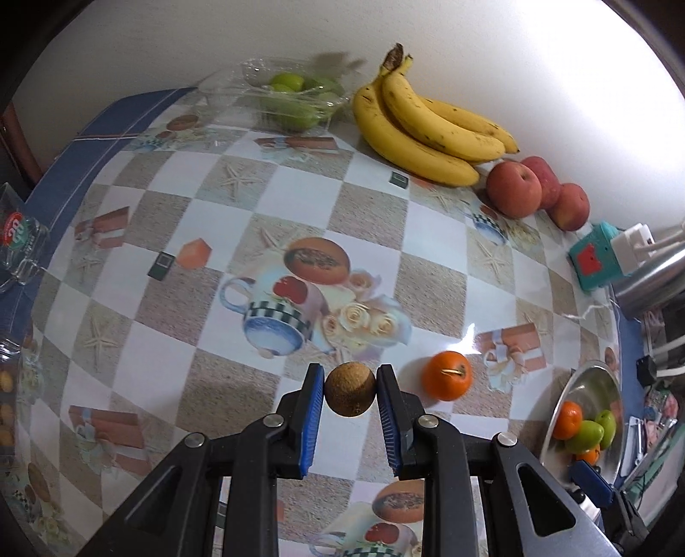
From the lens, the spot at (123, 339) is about 15.1 centimetres away.
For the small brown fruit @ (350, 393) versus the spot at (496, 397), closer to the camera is the small brown fruit @ (350, 393).
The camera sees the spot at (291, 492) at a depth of 14.1 centimetres.
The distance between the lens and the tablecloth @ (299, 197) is 21.8 centimetres.
